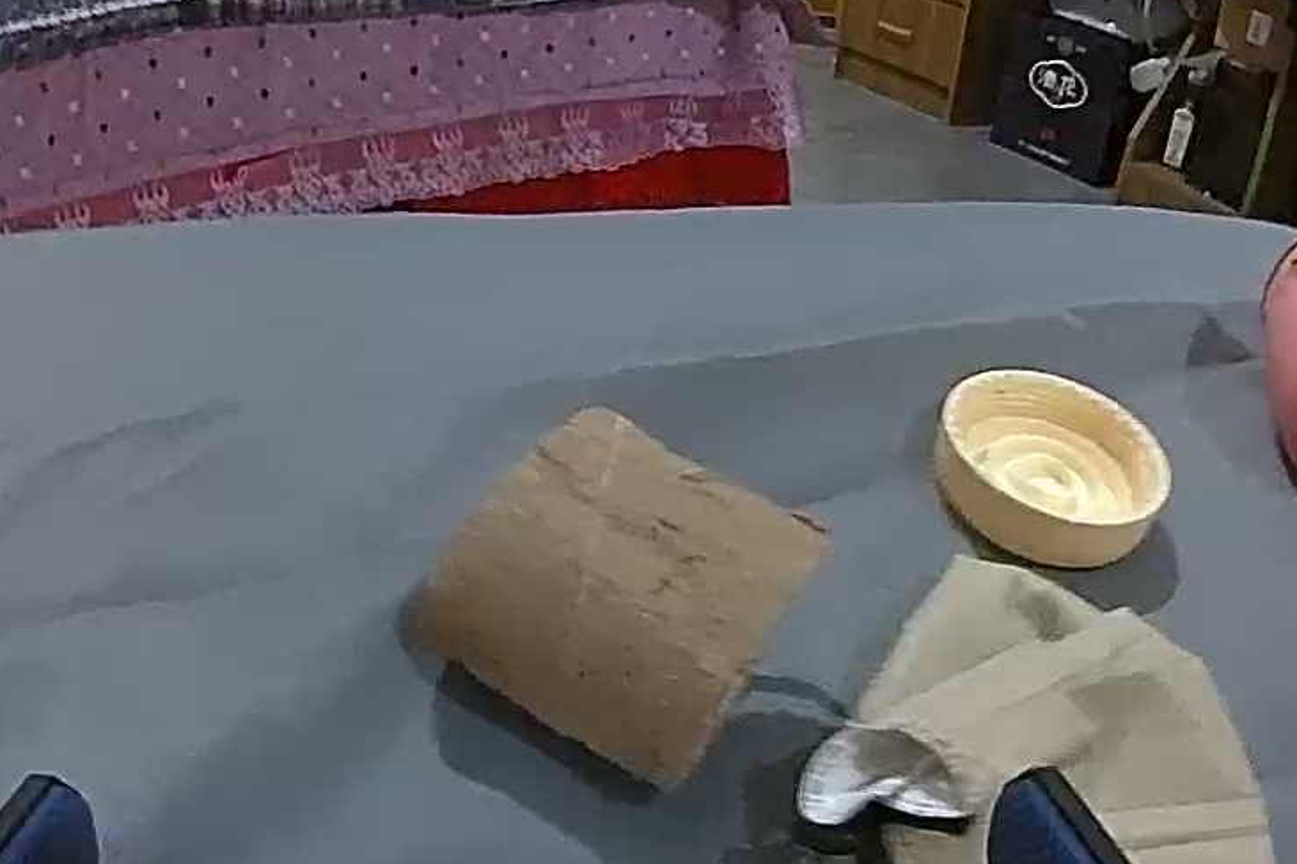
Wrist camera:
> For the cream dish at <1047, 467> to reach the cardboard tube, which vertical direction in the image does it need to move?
Down.
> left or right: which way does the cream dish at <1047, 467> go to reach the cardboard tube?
Left.
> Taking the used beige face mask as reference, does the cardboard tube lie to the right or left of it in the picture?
Left.
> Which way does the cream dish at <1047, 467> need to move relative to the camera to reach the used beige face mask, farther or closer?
Closer.
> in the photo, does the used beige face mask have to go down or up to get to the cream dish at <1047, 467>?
Up.
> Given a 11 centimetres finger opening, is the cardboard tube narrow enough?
Yes.
